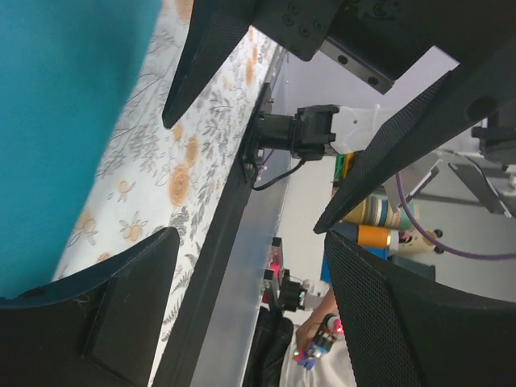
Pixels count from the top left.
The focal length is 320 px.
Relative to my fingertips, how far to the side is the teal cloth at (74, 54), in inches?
3.8 inches to the left

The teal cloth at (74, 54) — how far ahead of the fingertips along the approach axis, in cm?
8.7 centimetres

